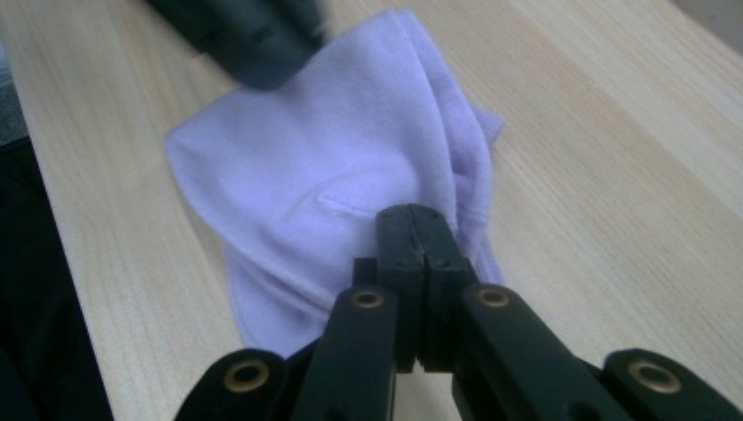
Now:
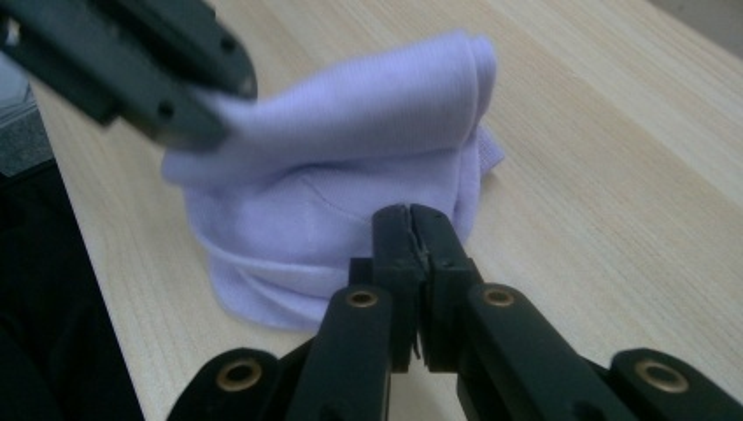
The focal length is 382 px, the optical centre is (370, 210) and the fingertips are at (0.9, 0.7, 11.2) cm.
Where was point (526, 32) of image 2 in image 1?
[547, 34]
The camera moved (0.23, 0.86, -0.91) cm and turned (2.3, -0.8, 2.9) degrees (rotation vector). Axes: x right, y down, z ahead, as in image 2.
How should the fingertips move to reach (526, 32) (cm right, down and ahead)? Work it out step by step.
Same point in image 1: (547, 34)
Lens distortion: small
Corrected for the turn = (547, 34) rotated by (-2.3, 0.8, -2.9) degrees = (542, 43)
Disparity in x = 542 − 526 = 16 px
Pixels from centre = 542 − 370 = 172 px
Depth = (focal length × move right − pixels from centre × move ahead) / disparity = (382 × 0.23 − 172 × (-0.91)) / 16 = (87.86 − (-156.52)) / 16 = 244.38 / 16 = 15.3 cm
Right of the camera = (x − centre x) × depth / focal length = (526 − 370) × 15.3 / 382 = 6.2 cm
Down from the camera = (y − centre y) × depth / focal length = (32 − 210) × 15.3 / 382 = -7.1 cm
Offset = (right, down, depth) − fingertips = (6.2, -7.1, 15.3) − (0.9, 0.7, 11.2) = (5.3, -7.8, 4.1) cm
Would closing now pinch that exact spot? no
